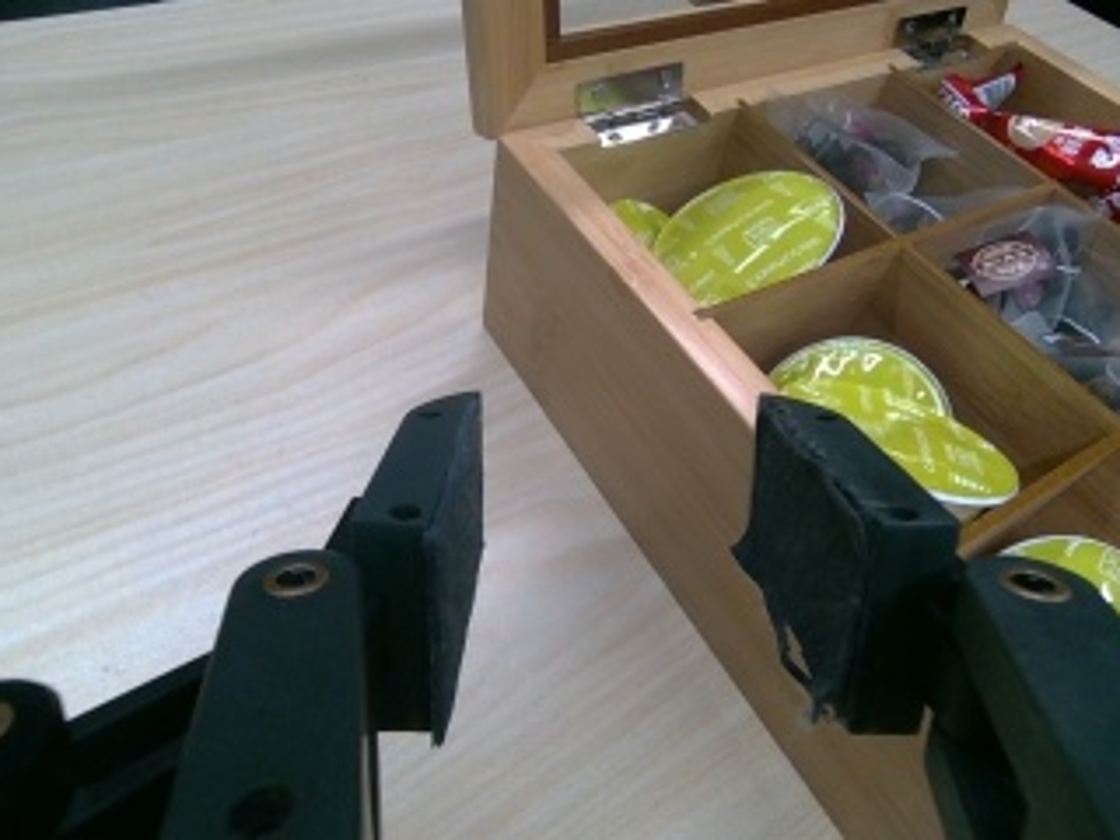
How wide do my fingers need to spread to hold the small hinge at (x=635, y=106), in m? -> 0.02 m
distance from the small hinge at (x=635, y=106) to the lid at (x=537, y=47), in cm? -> 4 cm
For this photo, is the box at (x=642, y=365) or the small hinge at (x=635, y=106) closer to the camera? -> The box
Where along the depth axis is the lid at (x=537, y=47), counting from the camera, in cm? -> 20 cm
